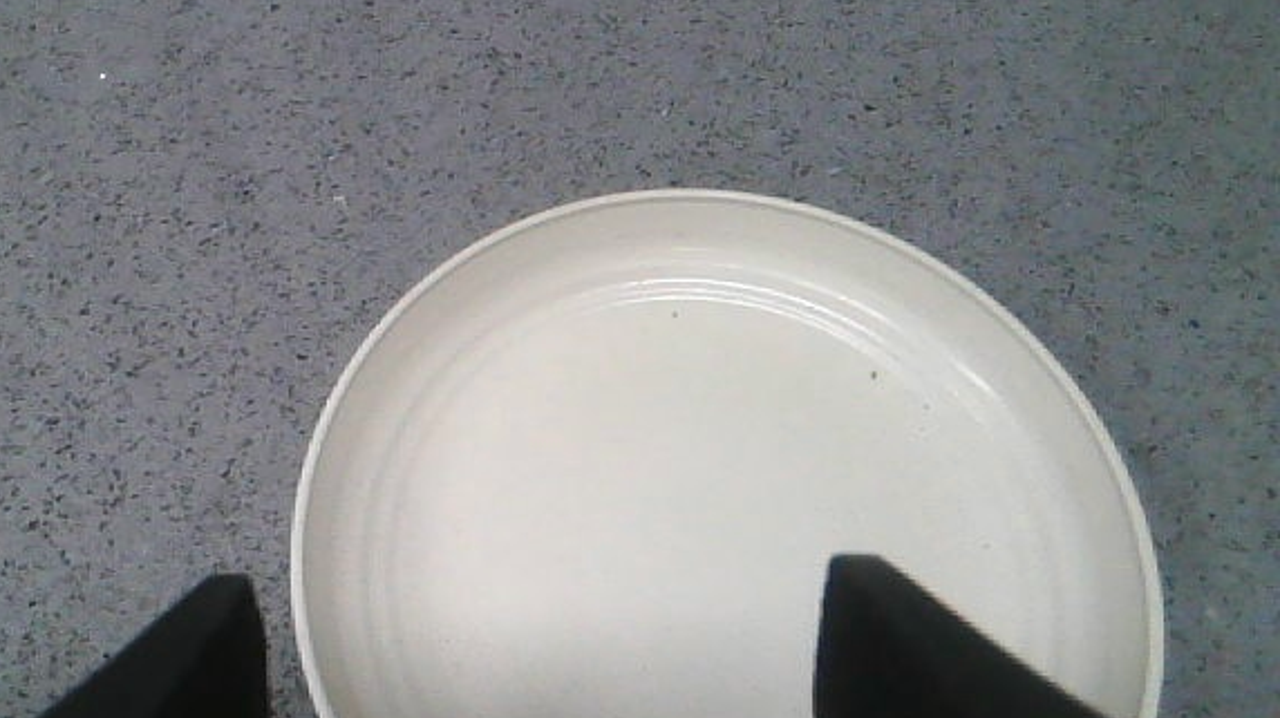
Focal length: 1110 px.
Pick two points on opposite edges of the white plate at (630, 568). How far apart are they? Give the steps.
True size ≈ 19.3 cm
Edge pixels: (294, 568), (1155, 568)
Size in the image = 1155 - 294 = 861 px
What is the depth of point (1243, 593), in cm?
27.8
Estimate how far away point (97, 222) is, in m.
0.341
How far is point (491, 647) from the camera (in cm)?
26.4
